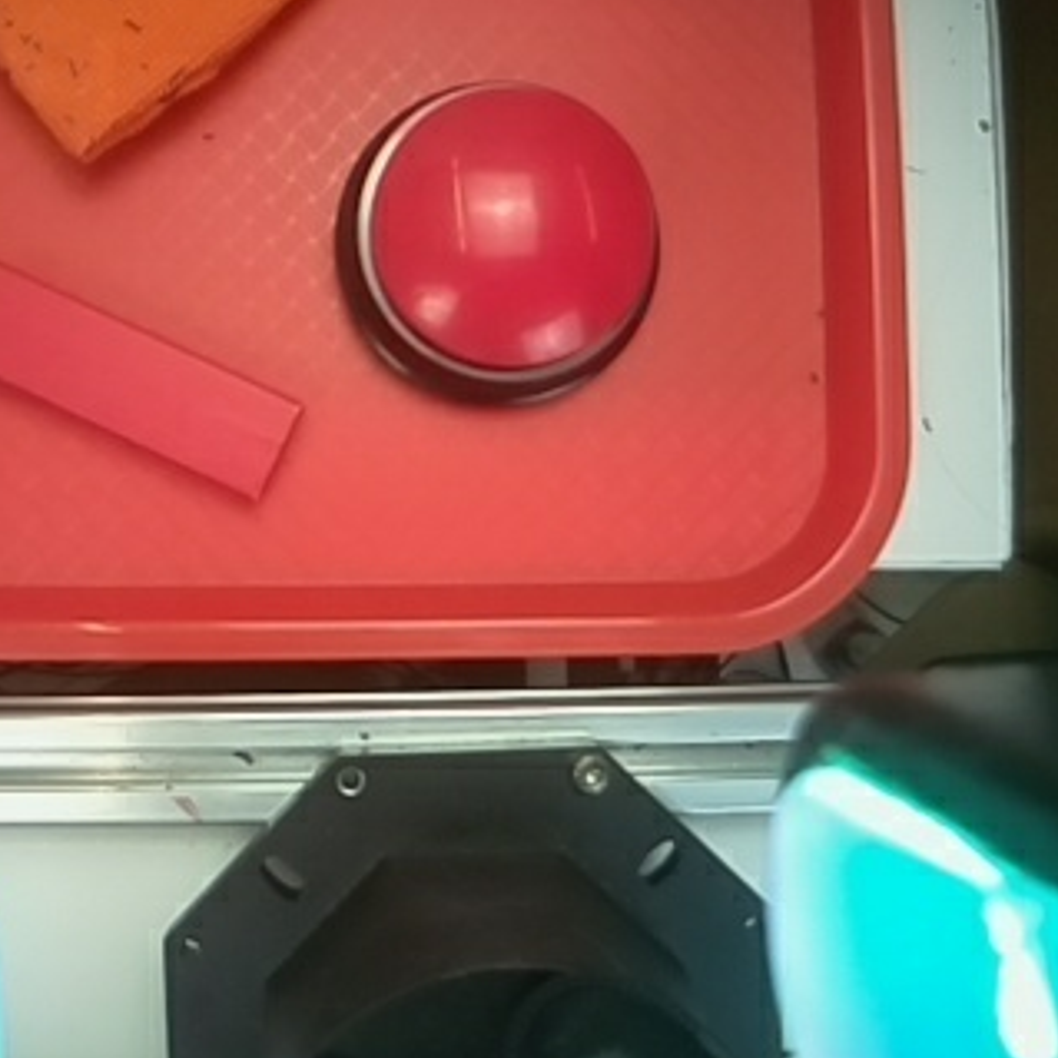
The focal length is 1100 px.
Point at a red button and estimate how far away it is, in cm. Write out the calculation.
Location: (502, 240)
Edges: (505, 87), (505, 393)
Size in pixels = 393 − 87 = 306 px
Real size ≈ 7.4 cm
Distance from the camera = focal length × real size ÷ size in pixels = 1100 × 7.4 ÷ 306 = 26.6 cm
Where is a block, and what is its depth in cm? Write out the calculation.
Location: (127, 376)
Edges: (101, 429), (147, 333)
Size in pixels = √((147 − 101)² + (429 − 333)²) = 106 px
Real size ≈ 2.6 cm
Distance from the camera = focal length × real size ÷ size in pixels = 1100 × 2.6 ÷ 106 = 27.0 cm
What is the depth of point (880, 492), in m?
0.278
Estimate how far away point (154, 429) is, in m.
0.273
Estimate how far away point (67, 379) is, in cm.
27.2
